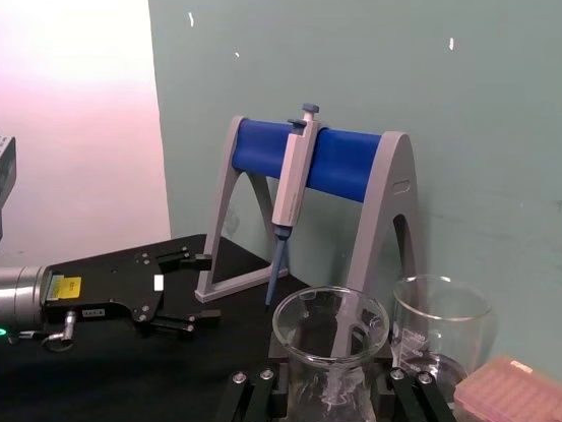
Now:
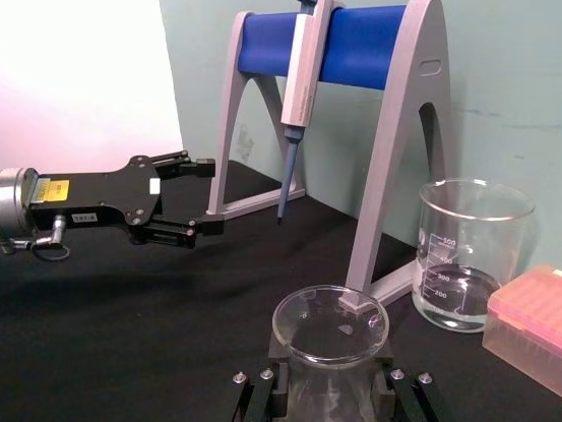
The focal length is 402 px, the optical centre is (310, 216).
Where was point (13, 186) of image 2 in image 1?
[33, 286]
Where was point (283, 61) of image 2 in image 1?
[274, 166]
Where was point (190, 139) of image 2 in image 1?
[178, 212]
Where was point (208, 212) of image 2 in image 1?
[198, 292]
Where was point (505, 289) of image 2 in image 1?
[470, 379]
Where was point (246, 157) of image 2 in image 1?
[232, 233]
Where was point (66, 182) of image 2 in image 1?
[78, 279]
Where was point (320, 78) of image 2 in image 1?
[307, 185]
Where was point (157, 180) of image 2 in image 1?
[160, 277]
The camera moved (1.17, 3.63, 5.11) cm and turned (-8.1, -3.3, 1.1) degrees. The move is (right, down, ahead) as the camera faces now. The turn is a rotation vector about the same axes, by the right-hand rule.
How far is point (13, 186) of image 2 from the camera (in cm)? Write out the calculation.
In image 1: (33, 286)
Lens distortion: small
Without the rotation = (33, 286) rotated by (8.1, 3.3, -1.1) degrees = (70, 232)
Parallax in x = 70 − 13 = 57 px
Pixels from centre = 70 − 310 = -240 px
Depth = (focal length × move right − pixels from centre × move ahead) ÷ parallax = (402 × 1.17 − (-240) × 5.11) ÷ 57 = (470.34 − (-1226.4)) ÷ 57 = 1696.74 ÷ 57 = 29.8 cm
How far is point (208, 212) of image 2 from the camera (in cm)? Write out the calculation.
In image 1: (198, 292)
Lens distortion: small
Without the rotation = (198, 292) rotated by (8.1, 3.3, -1.1) degrees = (225, 235)
Parallax in y = 235 − 212 = 23 px
Pixels from centre = 235 − 216 = 19 px
Depth = (focal length × move down − pixels from centre × move ahead) ÷ parallax = (402 × 3.63 − 19 × 5.11) ÷ 23 = (1459.26 − 97.09) ÷ 23 = 1362.17 ÷ 23 = 59.2 cm
